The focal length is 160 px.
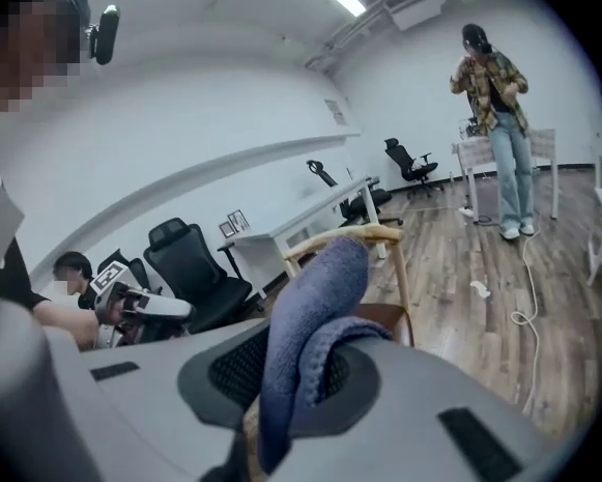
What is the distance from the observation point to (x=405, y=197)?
2701 millimetres

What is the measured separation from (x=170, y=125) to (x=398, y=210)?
10.023 feet

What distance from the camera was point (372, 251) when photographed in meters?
1.595

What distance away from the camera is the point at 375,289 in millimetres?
1096

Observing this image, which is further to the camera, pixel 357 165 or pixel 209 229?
pixel 357 165

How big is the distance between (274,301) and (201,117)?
202.0 cm

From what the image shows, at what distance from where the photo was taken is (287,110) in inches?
72.18

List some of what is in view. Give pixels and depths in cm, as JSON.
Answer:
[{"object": "cloth", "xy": [309, 328], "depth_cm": 7.4}, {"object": "backrest", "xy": [375, 232], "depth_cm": 39.9}]

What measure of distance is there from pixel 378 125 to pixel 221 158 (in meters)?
3.183

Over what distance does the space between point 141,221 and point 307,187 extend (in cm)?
193.9

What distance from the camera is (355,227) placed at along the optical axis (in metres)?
0.455

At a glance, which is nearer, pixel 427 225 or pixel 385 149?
pixel 427 225

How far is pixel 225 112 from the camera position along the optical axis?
1.314 m

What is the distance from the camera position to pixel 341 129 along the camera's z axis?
8.482 feet

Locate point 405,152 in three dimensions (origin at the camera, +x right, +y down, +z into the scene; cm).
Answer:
(200.9, -166.5, 252.7)

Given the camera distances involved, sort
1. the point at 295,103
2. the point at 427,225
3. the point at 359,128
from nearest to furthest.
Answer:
the point at 427,225 → the point at 295,103 → the point at 359,128

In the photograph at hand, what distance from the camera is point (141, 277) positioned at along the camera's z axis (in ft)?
2.733

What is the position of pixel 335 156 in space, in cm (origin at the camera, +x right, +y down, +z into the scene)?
(61.9, -149.3, 258.3)
